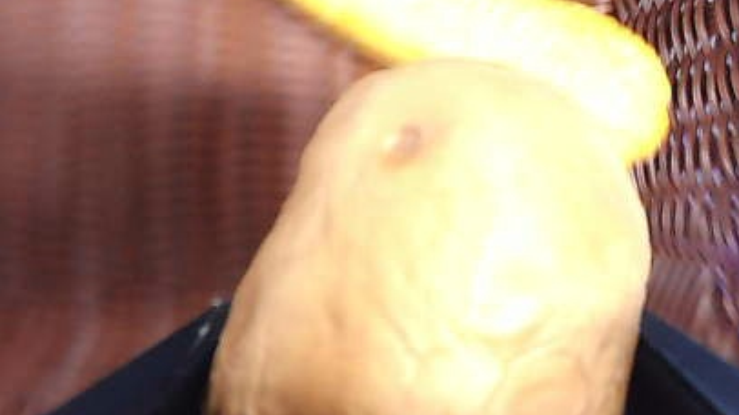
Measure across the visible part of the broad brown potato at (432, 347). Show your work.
Physical size ≈ 5.0 cm
Edge pixels: (232, 308), (627, 385)
Size in pixels = √((627 − 232)² + (385 − 308)²) = 402 px
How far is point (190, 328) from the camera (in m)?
0.12
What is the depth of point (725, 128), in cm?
24.6
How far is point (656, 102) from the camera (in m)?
0.26
